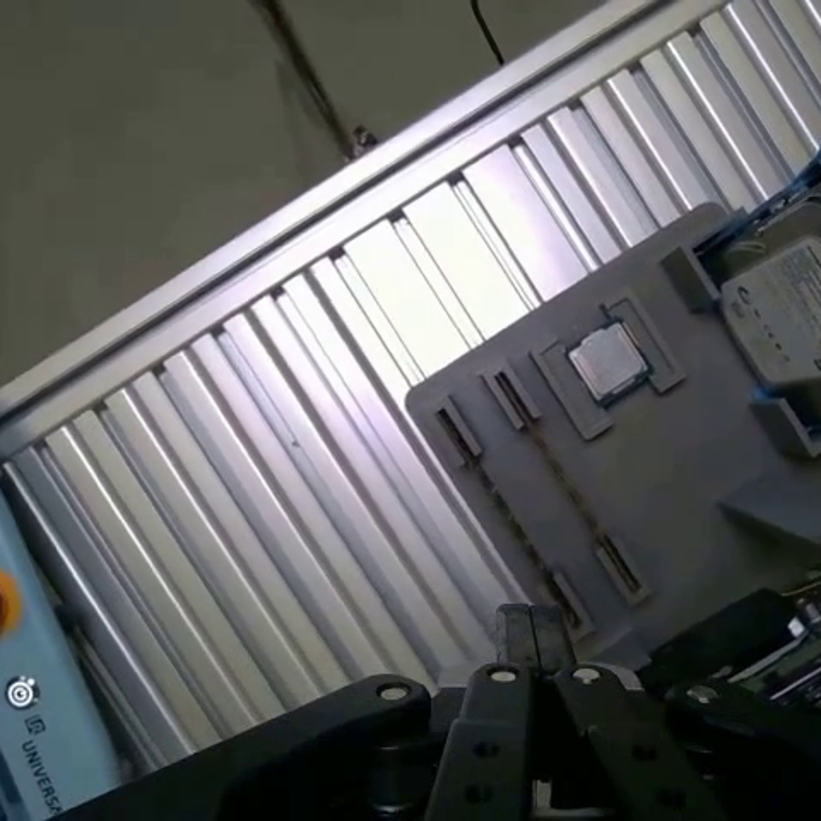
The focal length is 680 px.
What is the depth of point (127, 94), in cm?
113.9
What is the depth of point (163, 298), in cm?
37.4
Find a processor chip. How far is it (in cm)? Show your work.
Position in the image: (608, 360)
Opposite edges: (591, 333), (627, 389)
Size in the image = √((627 - 591)² + (389 - 333)²) = 67 px
Real size ≈ 3.5 cm
Depth = focal length · real size / size in the image = 680 · 3.5 / 67 = 35.5 cm
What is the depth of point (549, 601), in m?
0.355
